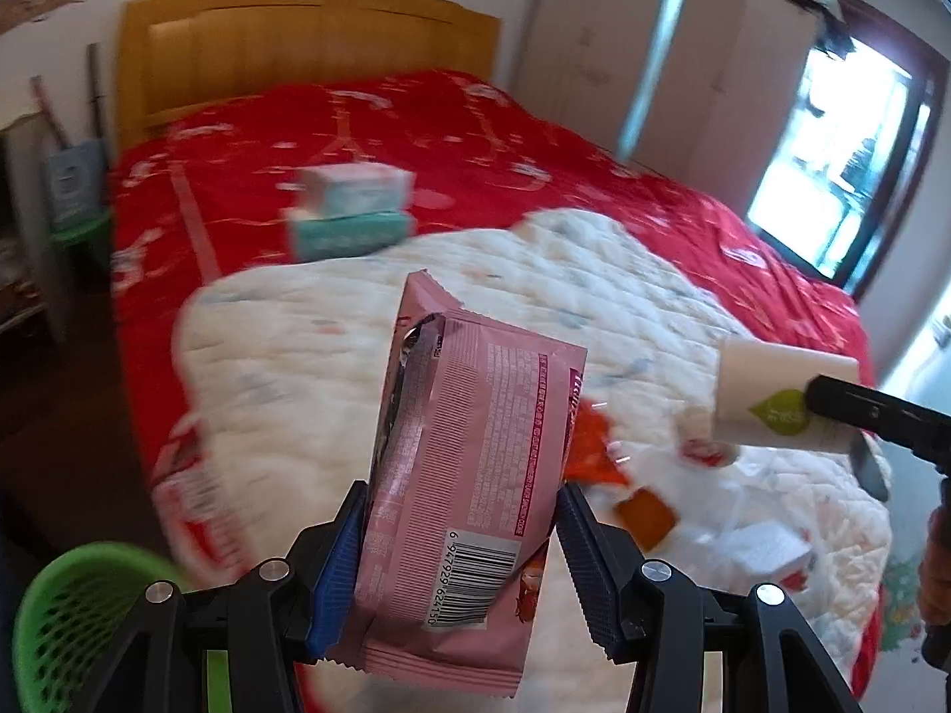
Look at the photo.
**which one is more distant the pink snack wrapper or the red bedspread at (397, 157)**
The red bedspread.

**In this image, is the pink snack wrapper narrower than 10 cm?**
Yes.

